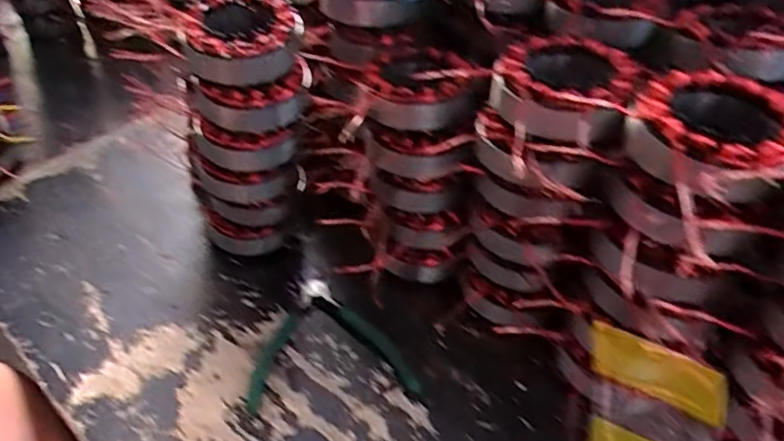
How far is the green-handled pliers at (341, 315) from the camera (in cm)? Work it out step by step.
Opposite edges: (246, 394), (423, 394)
Actual span parallel to the image plane ≈ 15.0 cm
Span in the image = 423 - 246 = 177 px
Focal length ≈ 560 px
Distance = focal length × actual span / span in the image = 560 × 15.0 / 177 = 47.5 cm
